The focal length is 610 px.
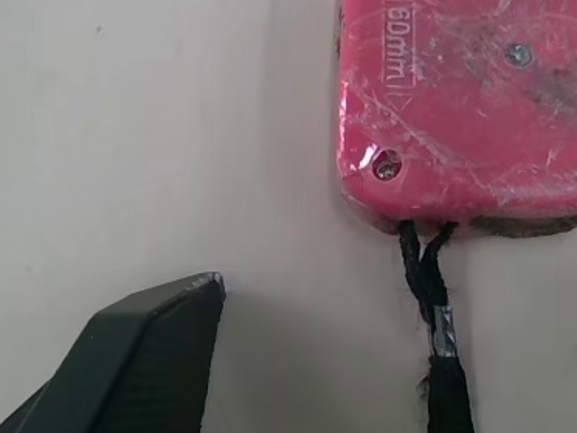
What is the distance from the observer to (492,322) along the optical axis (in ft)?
0.333

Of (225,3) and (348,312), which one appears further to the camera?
(225,3)

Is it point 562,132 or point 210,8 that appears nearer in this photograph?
point 562,132

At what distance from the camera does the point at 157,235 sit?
4.49 inches

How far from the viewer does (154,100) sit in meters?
0.125

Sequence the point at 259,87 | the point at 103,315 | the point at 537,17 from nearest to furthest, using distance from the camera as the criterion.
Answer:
the point at 103,315
the point at 537,17
the point at 259,87

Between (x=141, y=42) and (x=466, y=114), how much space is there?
71 mm

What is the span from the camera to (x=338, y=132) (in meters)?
0.099

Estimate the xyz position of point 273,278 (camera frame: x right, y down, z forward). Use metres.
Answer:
(-0.002, 0.011, 0.108)

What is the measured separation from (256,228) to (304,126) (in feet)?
0.074

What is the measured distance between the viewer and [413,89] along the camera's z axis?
0.097 meters

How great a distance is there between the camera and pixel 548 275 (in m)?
0.103

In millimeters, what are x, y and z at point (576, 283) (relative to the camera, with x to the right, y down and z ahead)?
(51, 12, 102)

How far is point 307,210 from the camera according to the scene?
112mm

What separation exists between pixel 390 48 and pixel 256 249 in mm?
42

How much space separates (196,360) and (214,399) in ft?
0.062

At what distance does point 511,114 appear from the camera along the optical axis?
9.5cm

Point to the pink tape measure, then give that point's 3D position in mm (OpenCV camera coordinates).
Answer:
(504, 76), at (36, -23, 97)
